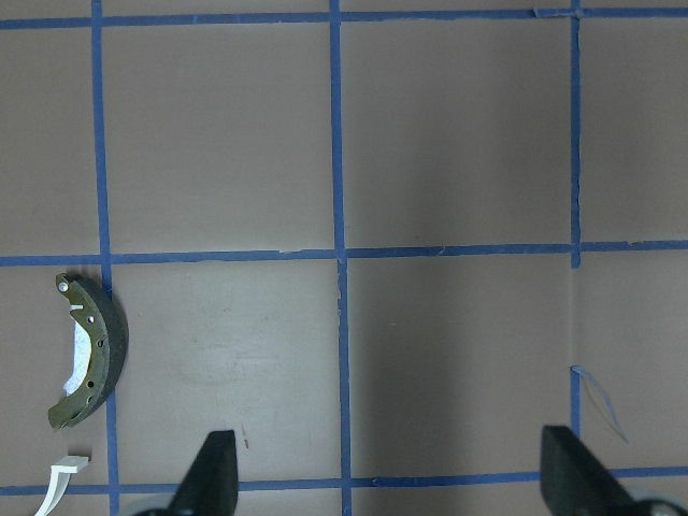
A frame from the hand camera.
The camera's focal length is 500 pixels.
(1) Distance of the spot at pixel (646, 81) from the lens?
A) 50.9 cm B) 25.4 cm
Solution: A
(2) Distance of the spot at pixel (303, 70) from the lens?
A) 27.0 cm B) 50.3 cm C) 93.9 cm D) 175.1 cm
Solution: B
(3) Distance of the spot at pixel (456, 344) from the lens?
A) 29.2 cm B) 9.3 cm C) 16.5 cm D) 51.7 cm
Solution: D
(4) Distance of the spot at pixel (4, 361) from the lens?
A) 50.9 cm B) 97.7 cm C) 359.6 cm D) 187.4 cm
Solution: A
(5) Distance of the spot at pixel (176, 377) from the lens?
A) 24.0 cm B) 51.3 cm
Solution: B
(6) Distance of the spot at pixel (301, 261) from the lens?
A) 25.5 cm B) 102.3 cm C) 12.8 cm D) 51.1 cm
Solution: D
